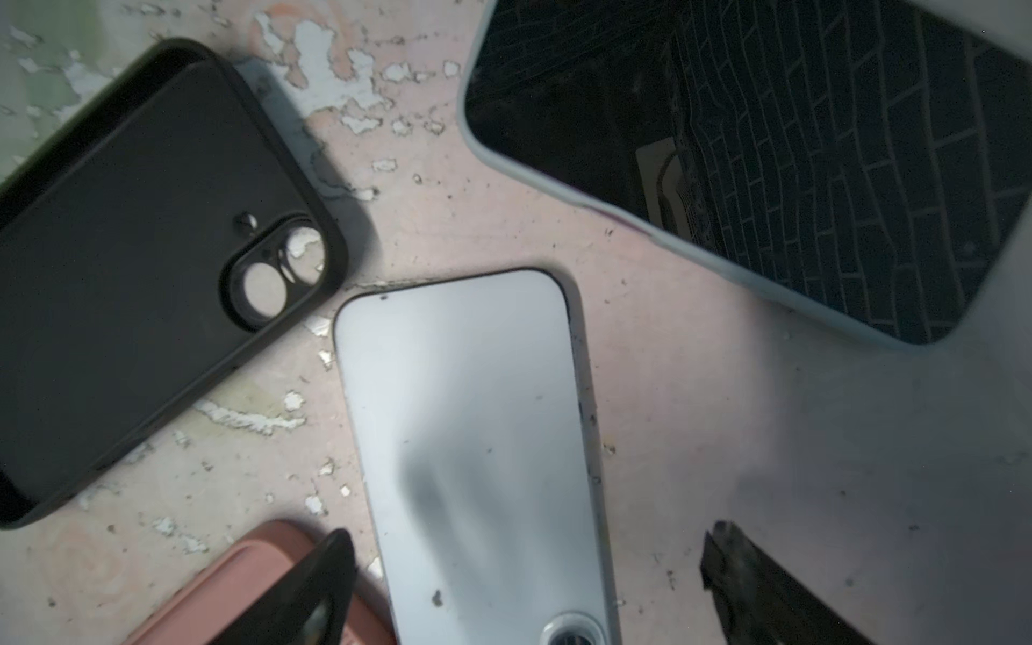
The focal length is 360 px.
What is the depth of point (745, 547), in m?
0.079
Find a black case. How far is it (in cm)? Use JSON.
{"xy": [140, 267], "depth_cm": 10.6}
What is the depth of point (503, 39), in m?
0.094
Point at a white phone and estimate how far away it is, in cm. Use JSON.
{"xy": [474, 446], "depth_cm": 11.3}
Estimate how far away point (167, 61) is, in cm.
9.8
